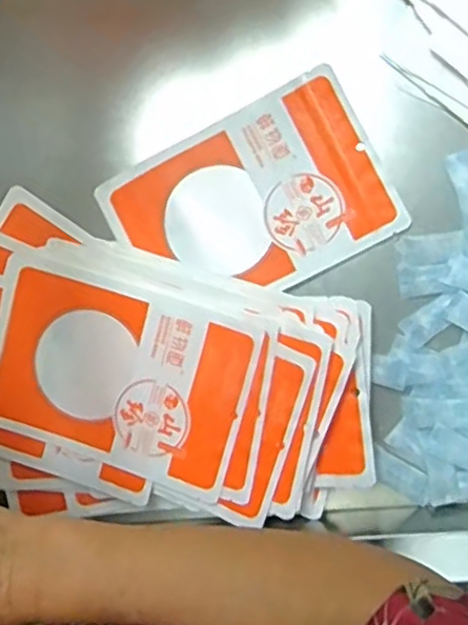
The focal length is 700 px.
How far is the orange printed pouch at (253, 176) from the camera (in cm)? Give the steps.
Edge pixels: (119, 240), (356, 116)
Physical size ≈ 24.3 cm
Apparent size = sqrt((356 - 119)^2 + (240 - 116)^2) = 267 px
Depth = focal length * physical size / apparent size = 700 * 24.3 / 267 = 63.7 cm
